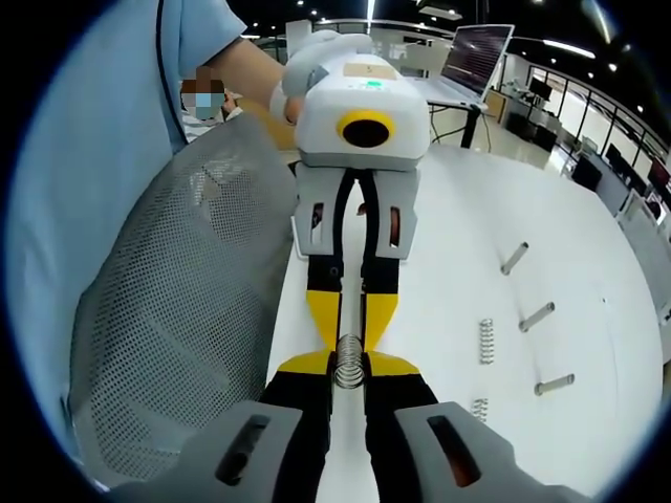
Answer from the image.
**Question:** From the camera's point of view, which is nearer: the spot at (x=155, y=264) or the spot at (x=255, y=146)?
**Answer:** the spot at (x=155, y=264)

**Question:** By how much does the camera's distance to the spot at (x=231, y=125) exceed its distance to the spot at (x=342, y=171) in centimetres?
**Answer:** 8.8 cm

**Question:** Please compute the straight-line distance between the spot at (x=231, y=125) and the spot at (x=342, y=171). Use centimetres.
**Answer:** 20.7 cm

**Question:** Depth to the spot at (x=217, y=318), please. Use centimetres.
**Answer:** 18.6 cm

